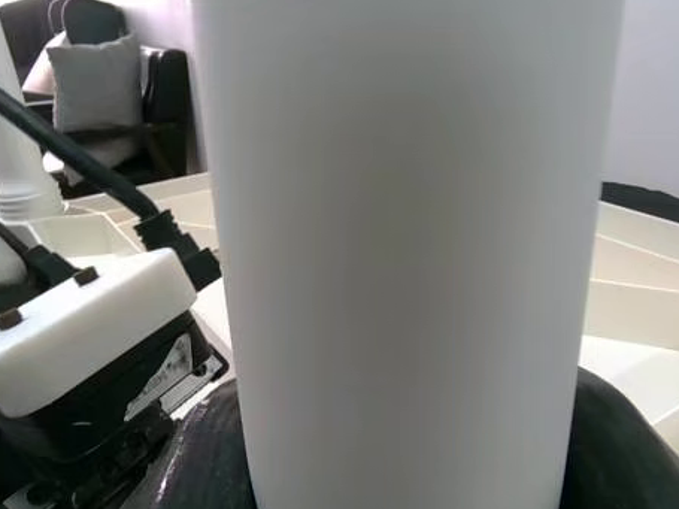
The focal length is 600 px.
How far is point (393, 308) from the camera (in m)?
0.052
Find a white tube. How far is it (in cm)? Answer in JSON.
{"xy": [406, 127], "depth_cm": 5.0}
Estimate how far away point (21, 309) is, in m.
0.134
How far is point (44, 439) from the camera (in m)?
0.118
